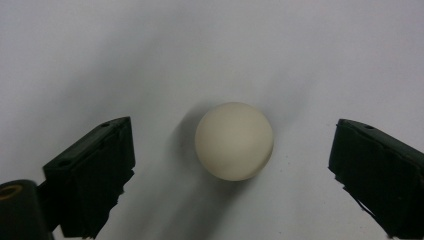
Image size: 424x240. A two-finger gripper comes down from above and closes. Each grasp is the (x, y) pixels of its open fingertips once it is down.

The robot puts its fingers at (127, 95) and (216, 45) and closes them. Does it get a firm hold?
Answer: No

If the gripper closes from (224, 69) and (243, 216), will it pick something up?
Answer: Yes

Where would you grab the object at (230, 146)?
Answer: [[225, 195], [232, 89]]

